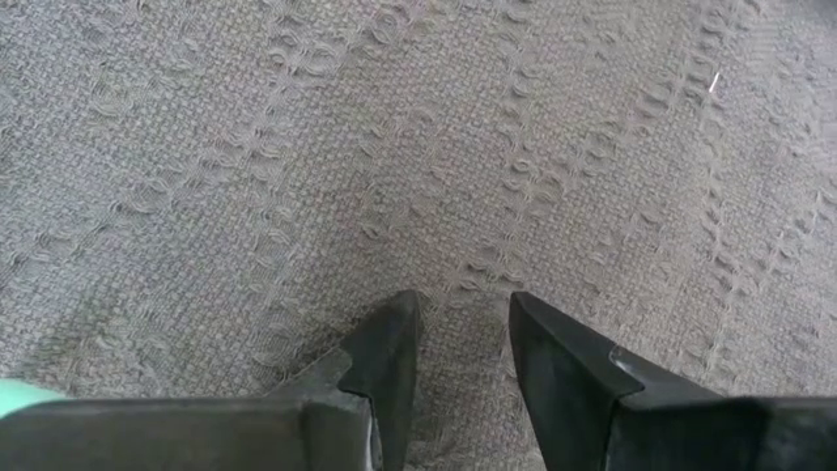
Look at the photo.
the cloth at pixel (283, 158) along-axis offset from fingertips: 0.018 meters.
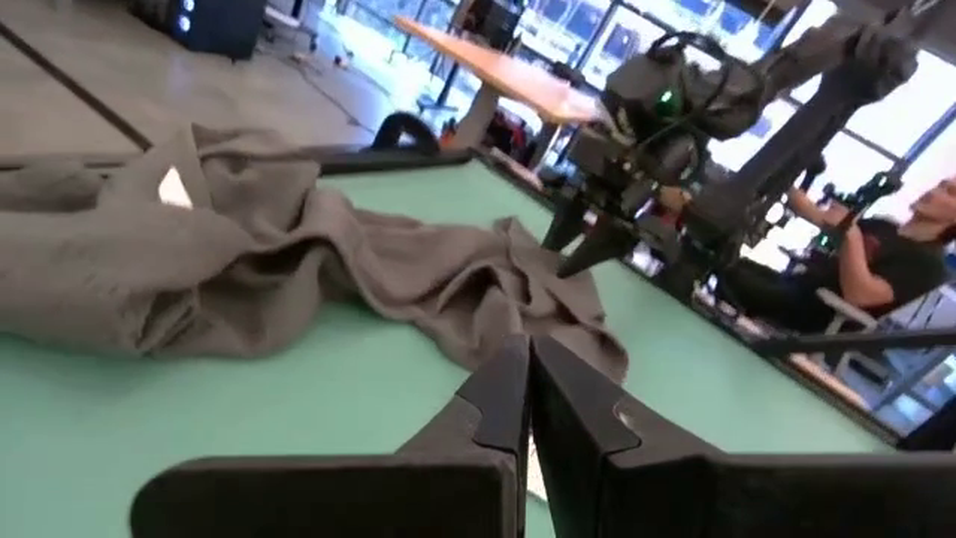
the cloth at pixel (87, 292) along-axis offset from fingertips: 0.086 meters.
